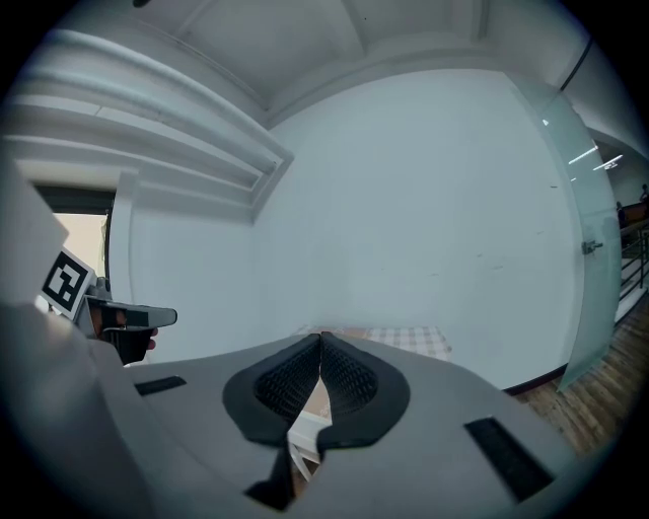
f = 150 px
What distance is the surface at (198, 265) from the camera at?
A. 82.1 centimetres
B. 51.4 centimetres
A
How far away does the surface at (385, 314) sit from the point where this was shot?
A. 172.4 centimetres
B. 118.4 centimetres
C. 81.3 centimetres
C
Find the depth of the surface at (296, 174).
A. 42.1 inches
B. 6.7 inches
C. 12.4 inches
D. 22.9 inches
A
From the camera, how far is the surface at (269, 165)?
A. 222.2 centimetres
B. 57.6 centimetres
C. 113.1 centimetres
C
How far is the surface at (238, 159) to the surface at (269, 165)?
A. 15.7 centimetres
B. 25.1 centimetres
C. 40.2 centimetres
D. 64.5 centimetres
B
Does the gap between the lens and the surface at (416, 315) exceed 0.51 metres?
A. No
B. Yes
B
